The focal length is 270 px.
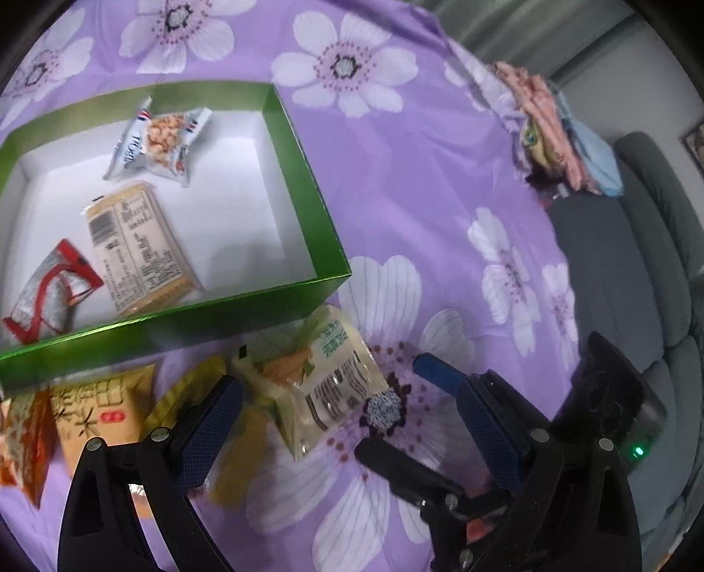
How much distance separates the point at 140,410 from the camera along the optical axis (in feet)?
0.331

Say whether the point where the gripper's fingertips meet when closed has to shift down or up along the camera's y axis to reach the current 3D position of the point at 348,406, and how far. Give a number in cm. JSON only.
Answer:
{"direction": "down", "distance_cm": 2.9}

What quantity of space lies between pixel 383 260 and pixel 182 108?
9.24 inches

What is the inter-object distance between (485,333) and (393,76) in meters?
0.434

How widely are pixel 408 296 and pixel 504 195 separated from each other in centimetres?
47.7

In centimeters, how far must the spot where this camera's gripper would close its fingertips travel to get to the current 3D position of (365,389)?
4.7

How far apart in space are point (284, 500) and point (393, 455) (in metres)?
0.092

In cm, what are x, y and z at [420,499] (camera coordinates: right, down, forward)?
(2.9, 8.2, 8.8)

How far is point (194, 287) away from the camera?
0.155 m

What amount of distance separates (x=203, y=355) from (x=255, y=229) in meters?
0.106

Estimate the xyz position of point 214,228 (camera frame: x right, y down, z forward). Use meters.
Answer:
(-0.103, -0.055, 0.184)

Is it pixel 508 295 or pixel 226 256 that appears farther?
pixel 508 295

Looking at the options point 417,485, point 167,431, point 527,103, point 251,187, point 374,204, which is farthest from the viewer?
point 527,103

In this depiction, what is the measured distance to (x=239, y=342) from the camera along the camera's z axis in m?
0.164

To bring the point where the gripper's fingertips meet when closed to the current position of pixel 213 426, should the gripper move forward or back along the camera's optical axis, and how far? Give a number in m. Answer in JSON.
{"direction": "back", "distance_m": 0.050}

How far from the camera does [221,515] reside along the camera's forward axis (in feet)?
0.368

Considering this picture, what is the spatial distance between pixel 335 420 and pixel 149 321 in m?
0.113

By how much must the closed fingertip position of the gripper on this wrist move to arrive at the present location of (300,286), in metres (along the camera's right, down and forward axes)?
(-0.022, -0.041, -0.008)

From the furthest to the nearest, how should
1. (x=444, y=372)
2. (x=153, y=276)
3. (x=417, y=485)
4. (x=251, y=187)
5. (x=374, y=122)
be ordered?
(x=374, y=122), (x=251, y=187), (x=444, y=372), (x=153, y=276), (x=417, y=485)

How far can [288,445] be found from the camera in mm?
134

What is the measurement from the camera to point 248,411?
0.126 metres

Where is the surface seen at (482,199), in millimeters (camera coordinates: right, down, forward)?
(247, -189, 435)

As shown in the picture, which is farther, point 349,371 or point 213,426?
point 349,371

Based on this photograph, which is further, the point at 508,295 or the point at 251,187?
the point at 508,295

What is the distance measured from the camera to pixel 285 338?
18.0 cm

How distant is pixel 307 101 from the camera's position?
0.304m

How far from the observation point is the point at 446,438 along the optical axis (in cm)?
20.6
